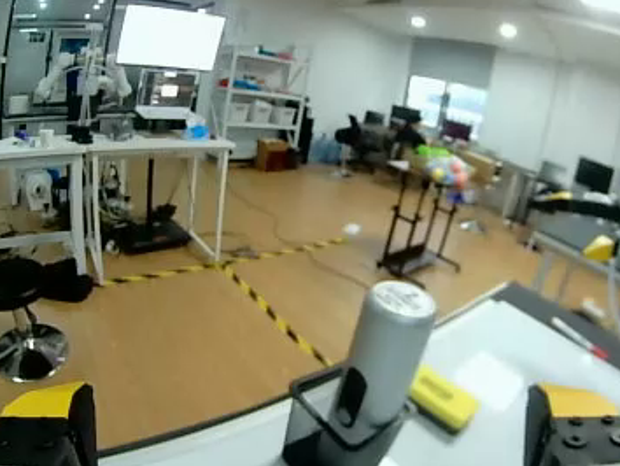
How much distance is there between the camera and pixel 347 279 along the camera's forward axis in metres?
2.340

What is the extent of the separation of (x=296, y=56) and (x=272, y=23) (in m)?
0.600

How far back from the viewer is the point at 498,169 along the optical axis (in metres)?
2.806

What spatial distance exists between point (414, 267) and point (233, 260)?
1.285 metres

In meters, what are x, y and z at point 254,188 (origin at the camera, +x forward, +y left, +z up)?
(3.847, 0.578, 0.467)

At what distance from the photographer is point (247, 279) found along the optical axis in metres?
2.124

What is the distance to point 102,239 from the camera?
2.116 meters

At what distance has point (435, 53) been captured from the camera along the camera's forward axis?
4.953 meters

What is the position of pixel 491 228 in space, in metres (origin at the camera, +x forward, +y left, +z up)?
(4.158, -2.211, 0.051)

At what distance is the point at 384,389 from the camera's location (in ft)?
0.742

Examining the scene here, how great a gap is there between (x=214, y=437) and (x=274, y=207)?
3095 mm

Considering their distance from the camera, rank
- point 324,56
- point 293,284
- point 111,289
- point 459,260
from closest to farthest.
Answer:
1. point 111,289
2. point 293,284
3. point 459,260
4. point 324,56

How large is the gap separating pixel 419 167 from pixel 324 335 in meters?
1.177

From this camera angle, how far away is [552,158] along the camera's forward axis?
400.3 centimetres

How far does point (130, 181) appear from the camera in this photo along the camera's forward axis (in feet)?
11.179

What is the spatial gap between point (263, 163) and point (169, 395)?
3635mm

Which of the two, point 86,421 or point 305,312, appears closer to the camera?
point 86,421

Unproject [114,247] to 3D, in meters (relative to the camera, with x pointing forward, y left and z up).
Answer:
(2.127, 1.240, -0.096)

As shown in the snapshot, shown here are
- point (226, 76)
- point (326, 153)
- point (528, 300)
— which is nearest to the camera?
point (528, 300)

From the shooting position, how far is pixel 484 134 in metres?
4.643

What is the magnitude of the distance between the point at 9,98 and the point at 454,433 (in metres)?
3.519

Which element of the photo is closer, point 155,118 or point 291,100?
point 155,118

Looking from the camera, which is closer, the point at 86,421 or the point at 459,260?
the point at 86,421
